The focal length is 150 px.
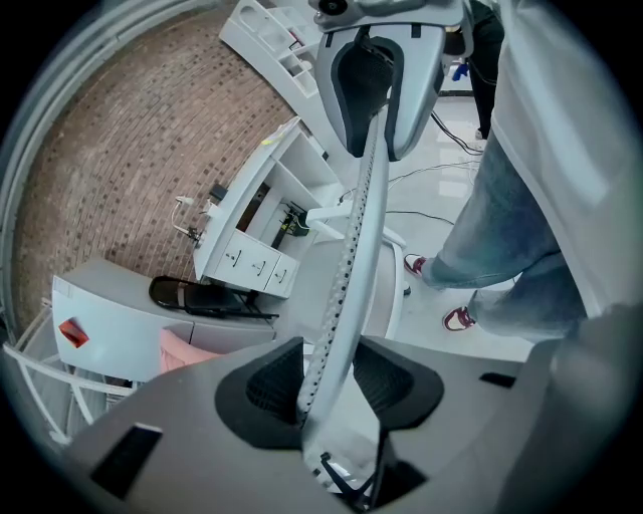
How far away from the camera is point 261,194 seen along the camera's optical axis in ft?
4.47

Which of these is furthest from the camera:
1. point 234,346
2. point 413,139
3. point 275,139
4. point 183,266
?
point 183,266

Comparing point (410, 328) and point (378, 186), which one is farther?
point (410, 328)

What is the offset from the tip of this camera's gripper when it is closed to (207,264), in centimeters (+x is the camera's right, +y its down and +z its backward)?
(-65.6, -1.6, -62.1)

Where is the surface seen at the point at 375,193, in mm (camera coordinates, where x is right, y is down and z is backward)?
(28, -35, -75)

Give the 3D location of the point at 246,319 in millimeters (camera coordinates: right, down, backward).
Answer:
(-618, 504, -1103)

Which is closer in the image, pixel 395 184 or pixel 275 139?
pixel 275 139

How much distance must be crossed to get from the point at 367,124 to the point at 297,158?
133.0 centimetres

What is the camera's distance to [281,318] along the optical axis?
123.2 cm

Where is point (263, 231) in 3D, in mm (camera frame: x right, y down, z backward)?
(-581, -260, -1418)

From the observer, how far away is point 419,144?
1034mm

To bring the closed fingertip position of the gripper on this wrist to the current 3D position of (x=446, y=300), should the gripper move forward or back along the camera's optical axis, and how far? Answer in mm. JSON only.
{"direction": "forward", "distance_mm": 531}

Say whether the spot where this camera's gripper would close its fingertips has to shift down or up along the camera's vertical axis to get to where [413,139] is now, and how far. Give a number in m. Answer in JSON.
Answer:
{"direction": "up", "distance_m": 0.131}

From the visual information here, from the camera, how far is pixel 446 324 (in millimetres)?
575

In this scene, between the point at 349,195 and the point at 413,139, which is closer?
the point at 413,139

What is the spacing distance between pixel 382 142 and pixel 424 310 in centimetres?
85.8

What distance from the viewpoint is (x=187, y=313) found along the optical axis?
71.6 centimetres

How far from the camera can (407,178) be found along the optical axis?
100.3 centimetres

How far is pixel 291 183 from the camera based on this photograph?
1.07 meters

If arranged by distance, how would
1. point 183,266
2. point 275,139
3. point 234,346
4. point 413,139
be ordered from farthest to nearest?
1. point 183,266
2. point 234,346
3. point 275,139
4. point 413,139

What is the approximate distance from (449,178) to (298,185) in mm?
1098

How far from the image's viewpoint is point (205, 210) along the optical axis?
3.152 feet

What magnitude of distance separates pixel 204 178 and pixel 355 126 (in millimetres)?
1436

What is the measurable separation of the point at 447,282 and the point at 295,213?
57.06 inches

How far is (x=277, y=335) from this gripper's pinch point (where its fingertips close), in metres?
1.30

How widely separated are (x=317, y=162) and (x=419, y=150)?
0.90 m

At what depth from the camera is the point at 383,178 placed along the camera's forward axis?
7.7cm
